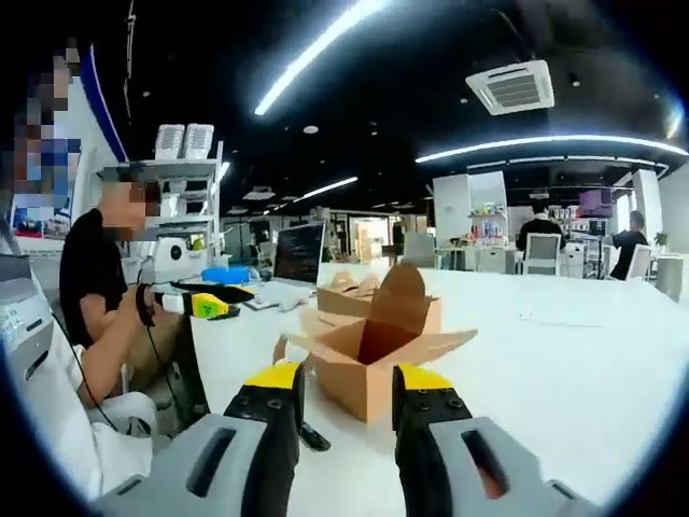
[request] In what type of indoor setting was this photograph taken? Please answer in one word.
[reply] Office
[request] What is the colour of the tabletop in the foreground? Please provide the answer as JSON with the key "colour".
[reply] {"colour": "white"}
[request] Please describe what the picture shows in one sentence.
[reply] A gripper with yellow-tipped jaws faces open brown cardboard boxes on a white table, while a person in a dark shirt sits at the left and other people sit in the background.
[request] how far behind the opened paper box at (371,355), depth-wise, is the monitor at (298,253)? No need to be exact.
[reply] 2 feet
